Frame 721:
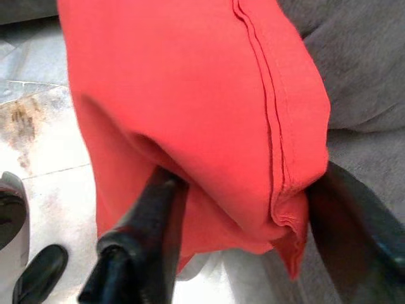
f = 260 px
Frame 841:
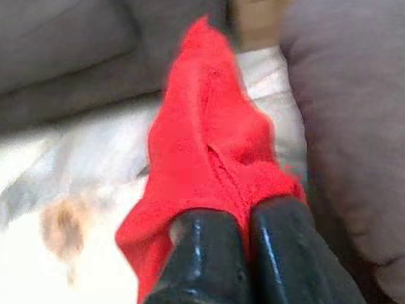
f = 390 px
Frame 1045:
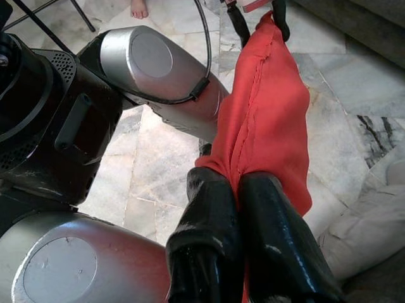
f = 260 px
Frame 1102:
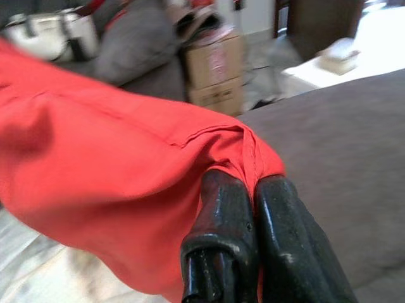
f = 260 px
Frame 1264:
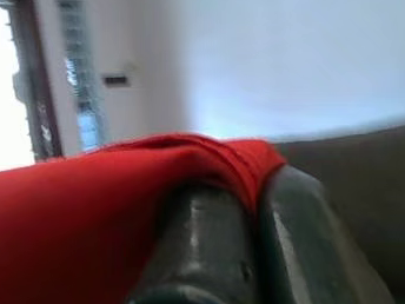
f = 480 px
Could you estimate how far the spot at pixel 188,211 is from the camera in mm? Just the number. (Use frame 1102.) 104
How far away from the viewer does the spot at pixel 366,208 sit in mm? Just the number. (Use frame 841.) 234
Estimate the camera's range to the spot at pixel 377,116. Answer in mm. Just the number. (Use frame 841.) 236
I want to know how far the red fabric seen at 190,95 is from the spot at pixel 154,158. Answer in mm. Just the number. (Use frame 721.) 23
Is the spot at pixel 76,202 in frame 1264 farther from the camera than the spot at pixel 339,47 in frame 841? No.
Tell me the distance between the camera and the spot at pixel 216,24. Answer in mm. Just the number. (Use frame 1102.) 915
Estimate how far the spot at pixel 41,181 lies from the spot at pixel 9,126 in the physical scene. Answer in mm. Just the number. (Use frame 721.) 207
